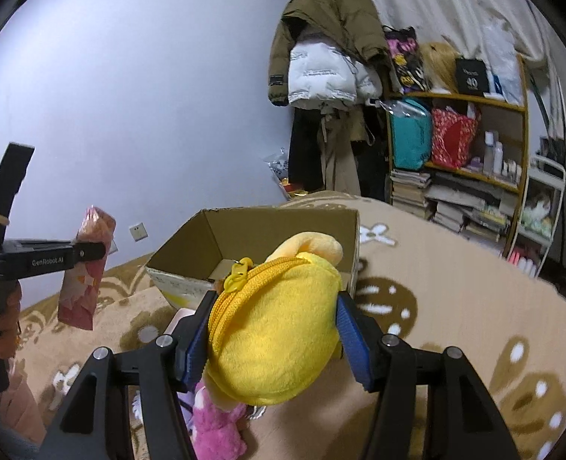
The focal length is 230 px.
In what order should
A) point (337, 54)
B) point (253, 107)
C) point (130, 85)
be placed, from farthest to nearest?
1. point (253, 107)
2. point (130, 85)
3. point (337, 54)

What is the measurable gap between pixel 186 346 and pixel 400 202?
1.199 metres

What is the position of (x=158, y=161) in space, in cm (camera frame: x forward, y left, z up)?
(105.8, 65.1, 36.4)

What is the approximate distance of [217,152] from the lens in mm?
1199

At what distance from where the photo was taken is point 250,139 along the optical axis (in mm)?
1262

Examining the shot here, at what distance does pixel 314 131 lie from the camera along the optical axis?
1.091m

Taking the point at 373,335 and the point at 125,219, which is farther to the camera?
the point at 125,219

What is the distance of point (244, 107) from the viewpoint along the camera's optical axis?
3.851ft

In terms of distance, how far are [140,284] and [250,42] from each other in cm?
137.7

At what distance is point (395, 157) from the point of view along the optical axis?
3.212 feet

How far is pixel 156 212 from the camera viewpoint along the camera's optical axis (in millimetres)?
1141

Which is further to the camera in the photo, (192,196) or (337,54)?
(192,196)

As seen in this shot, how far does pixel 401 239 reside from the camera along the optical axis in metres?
0.403

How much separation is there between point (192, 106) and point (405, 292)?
4.076ft

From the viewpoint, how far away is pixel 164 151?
105.5 cm

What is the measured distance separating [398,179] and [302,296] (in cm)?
111.4

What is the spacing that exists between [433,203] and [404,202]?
6.09 inches

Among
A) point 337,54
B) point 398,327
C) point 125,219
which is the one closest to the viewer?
point 398,327

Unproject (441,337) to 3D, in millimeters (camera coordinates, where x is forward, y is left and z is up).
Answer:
(213, -196, -131)

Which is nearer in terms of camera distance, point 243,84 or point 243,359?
point 243,359

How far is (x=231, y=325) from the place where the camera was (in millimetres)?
86

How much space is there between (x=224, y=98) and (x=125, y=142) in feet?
1.925

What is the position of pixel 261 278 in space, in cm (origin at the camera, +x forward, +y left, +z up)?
(9.2, 0.9, -2.0)
